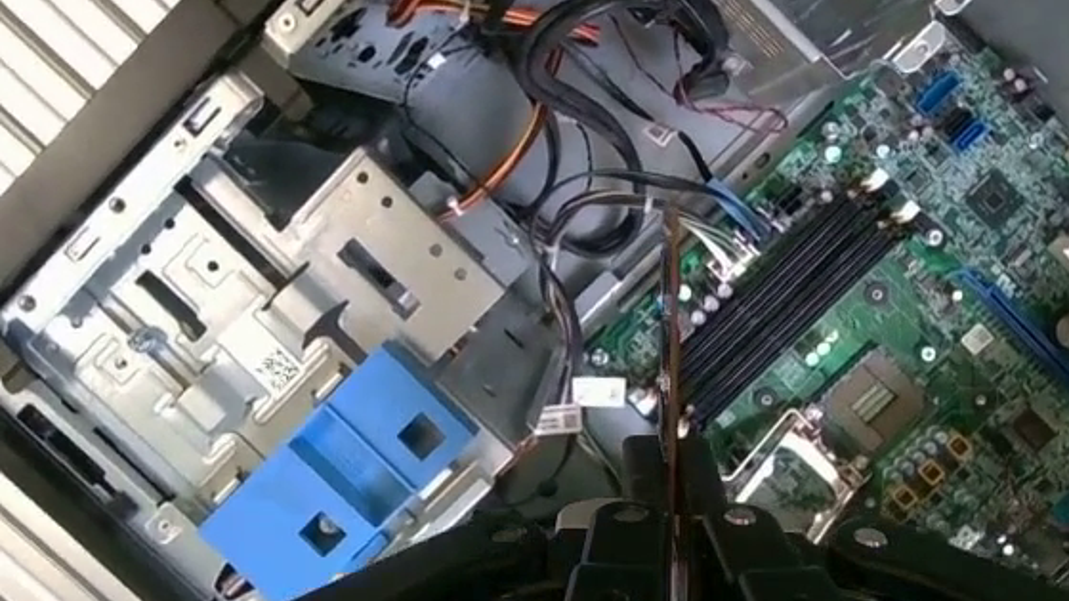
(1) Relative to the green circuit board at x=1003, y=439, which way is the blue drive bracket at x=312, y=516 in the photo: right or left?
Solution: Left
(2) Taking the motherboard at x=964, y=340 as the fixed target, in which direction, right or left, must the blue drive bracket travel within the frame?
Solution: Right
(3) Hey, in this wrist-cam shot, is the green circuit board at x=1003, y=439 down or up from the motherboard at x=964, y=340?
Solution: Down
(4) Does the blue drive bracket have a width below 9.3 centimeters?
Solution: Yes
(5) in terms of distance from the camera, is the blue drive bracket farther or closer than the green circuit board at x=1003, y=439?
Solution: Closer
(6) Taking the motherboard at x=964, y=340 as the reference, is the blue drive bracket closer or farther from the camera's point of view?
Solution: Closer
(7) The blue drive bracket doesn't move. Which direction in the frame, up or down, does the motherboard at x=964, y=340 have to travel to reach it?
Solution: Down
